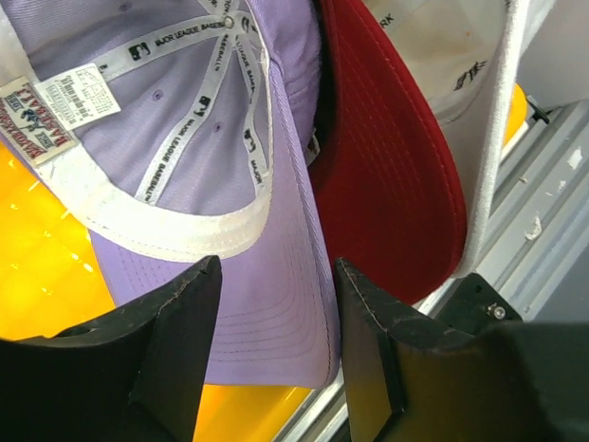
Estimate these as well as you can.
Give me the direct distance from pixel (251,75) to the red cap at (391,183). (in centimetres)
12.9 cm
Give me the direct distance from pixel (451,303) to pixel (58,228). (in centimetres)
28.8 cm
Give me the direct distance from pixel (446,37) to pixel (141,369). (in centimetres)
24.8 cm
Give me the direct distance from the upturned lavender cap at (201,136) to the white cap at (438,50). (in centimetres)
15.8 cm
